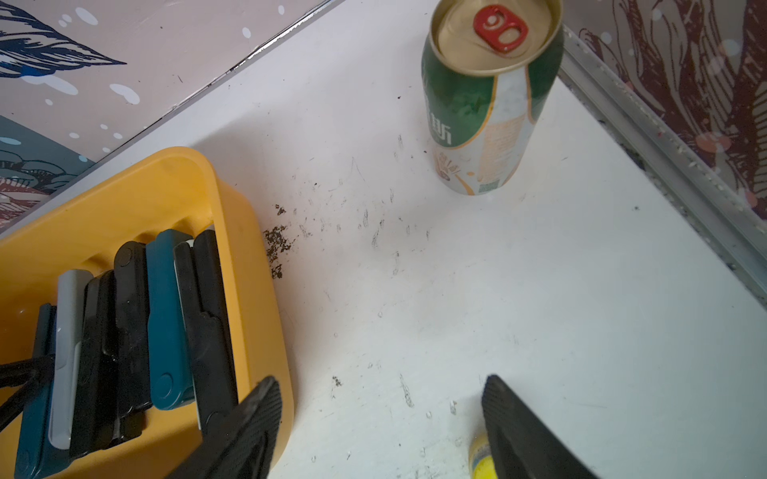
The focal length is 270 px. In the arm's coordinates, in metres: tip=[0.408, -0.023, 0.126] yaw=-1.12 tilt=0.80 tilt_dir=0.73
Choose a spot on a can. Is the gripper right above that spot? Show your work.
Can: pixel (493, 47)
Where the gripper would land: (424, 357)
Error right in the image ≈ 0.049 m
Error up in the image ≈ 0.127 m
Image right, in the arm's axes = (cos(yaw), sin(yaw)) = (cos(-1.12), sin(-1.12)) = (0.436, -0.900)
Image up, in the arm's axes = (-sin(yaw), cos(yaw)) = (0.900, 0.436)
Move = error right × image right + error up × image up = 0.049 × (0.436, -0.900) + 0.127 × (0.900, 0.436) = (0.136, 0.011) m
Target = tip + move = (0.408, -0.023) + (0.136, 0.011) = (0.544, -0.012) m
Distance to move = √(0.136² + 0.011²) = 0.136 m
Lined up (within 0.02 m)? 0.136 ≥ 0.02, so no
